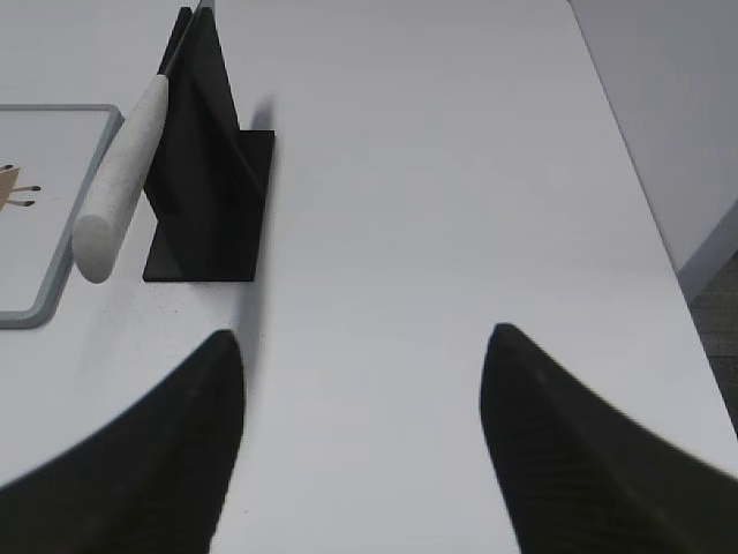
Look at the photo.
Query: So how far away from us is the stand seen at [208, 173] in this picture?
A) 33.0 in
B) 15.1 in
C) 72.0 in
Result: B
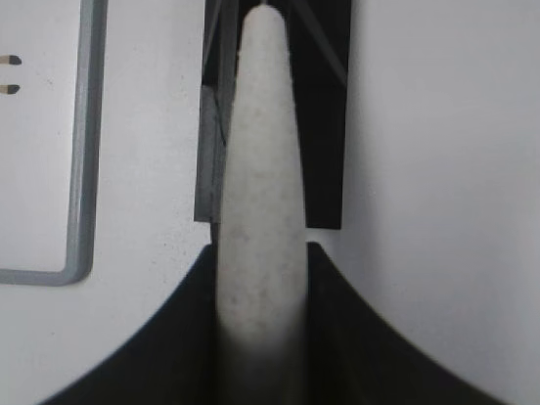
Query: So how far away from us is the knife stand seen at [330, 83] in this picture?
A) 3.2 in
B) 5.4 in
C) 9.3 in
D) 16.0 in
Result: C
